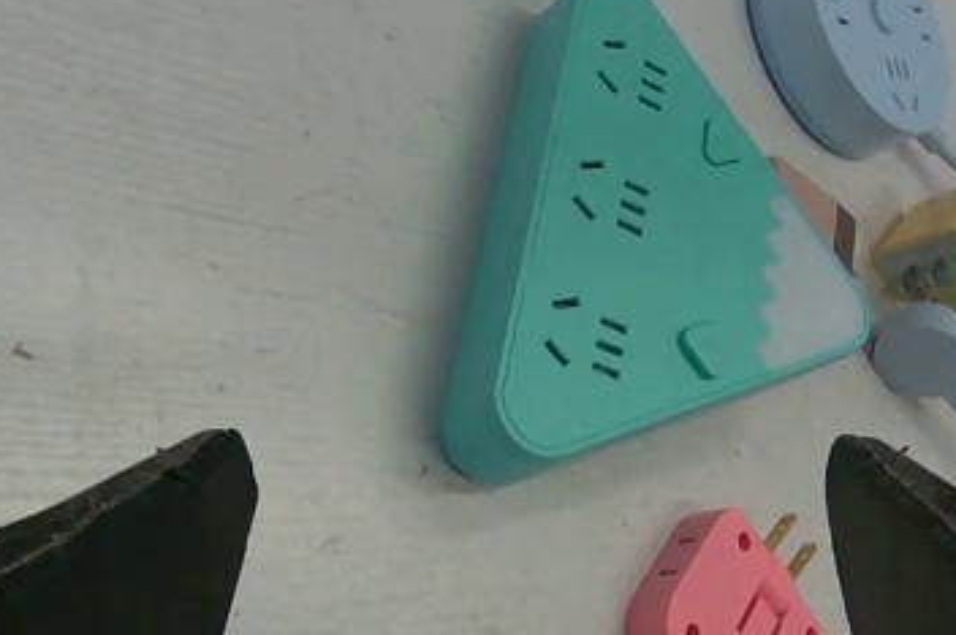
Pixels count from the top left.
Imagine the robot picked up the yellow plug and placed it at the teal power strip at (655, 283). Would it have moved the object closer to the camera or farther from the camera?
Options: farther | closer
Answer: closer
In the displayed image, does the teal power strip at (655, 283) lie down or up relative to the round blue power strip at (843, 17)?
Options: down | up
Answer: down
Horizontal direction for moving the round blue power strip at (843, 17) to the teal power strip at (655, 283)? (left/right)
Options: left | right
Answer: left
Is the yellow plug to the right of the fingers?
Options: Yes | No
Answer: Yes
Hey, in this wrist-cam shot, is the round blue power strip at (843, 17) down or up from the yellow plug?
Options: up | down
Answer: up
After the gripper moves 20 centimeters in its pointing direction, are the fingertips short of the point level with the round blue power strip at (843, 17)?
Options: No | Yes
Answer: Yes
